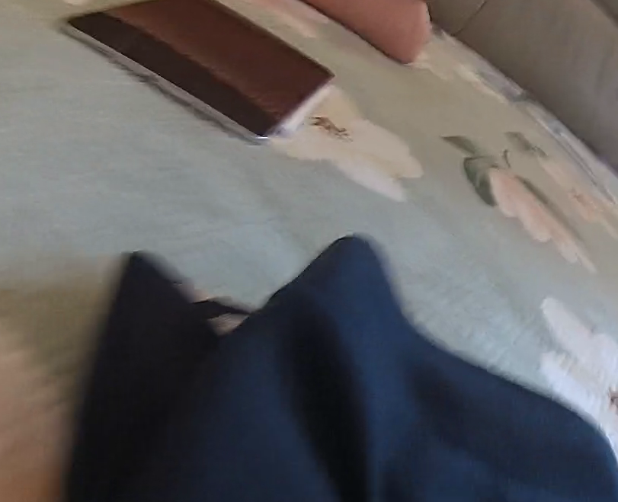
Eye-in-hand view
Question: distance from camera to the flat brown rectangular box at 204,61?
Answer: 0.413 meters

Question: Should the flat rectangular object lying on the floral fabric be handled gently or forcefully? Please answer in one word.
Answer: Gently

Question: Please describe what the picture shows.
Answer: The picture shows a slightly blurred view of a pale green floral fabric surface with a flat brown rectangular object lying on it and a dark navy item in the foreground.

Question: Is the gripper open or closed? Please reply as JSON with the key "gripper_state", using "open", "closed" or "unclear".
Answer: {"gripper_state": "unclear"}

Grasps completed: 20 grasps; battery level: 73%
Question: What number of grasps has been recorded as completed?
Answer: 20 grasps

